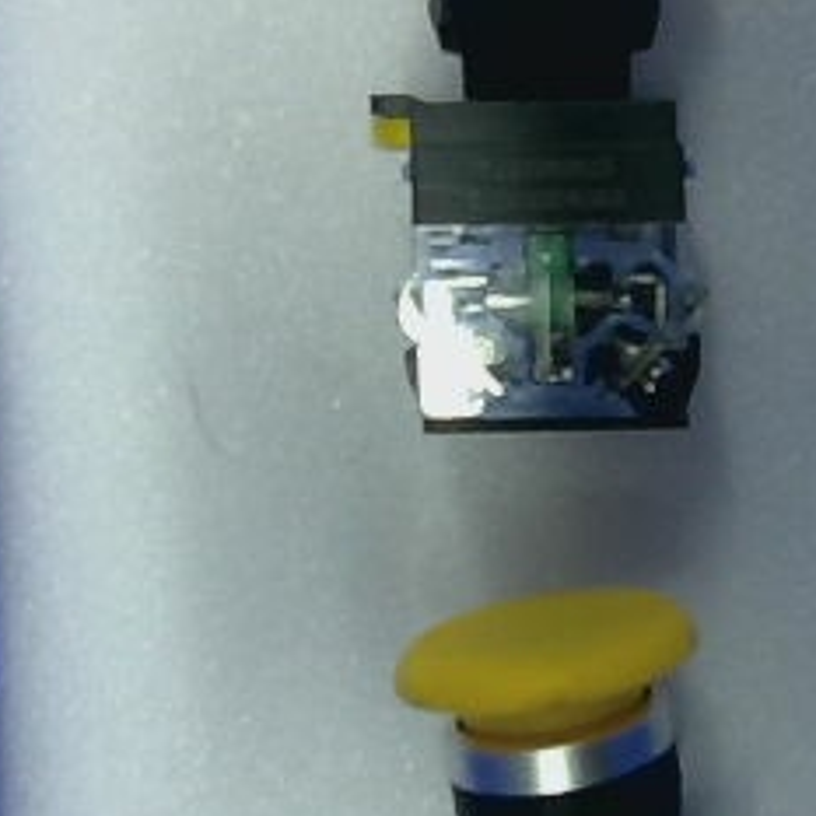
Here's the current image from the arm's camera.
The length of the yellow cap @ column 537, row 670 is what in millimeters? 38 millimetres
